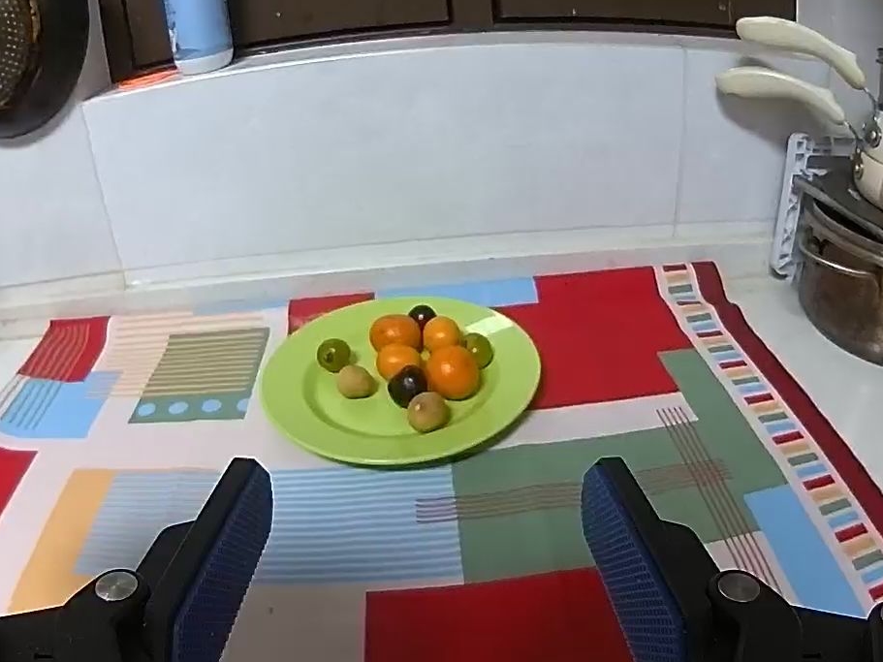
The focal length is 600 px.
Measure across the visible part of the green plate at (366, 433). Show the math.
Physical size ≈ 21.5 cm
Edges: (262, 381), (538, 381)
Size in pixels = 538 − 262 = 276 px
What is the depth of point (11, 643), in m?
0.06
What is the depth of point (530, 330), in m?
0.53
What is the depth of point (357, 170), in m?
0.54
